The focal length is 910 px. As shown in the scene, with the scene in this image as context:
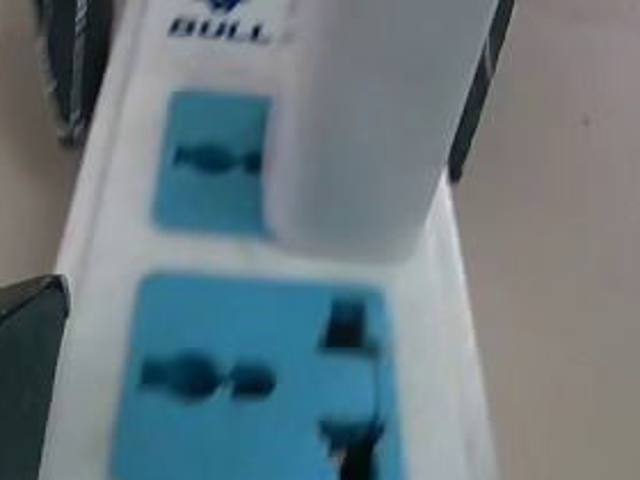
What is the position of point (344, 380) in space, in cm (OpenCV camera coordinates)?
(0.3, 1.8, 11.5)

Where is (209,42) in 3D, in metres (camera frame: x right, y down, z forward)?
(-0.020, -0.036, 0.162)

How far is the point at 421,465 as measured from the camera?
10.9 centimetres

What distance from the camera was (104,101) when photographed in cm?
14.9

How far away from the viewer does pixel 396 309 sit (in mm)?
124

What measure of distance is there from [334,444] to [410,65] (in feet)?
0.155

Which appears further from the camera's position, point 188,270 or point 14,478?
point 188,270

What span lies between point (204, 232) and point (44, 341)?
0.036m

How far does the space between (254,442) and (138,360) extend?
18 millimetres

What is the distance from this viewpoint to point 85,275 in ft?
0.401

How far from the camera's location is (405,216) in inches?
4.90

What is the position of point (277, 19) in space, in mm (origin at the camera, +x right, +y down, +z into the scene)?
(-8, -42, 169)

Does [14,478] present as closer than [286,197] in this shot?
Yes

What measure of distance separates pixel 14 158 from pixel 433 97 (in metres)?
0.102

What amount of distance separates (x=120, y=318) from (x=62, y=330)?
0.012m

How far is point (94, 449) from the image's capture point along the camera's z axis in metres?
0.103

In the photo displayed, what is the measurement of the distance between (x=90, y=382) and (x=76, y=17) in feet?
0.297

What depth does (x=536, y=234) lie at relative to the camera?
0.182m

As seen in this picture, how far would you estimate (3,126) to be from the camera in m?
0.188

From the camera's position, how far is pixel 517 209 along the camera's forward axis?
18.6 centimetres
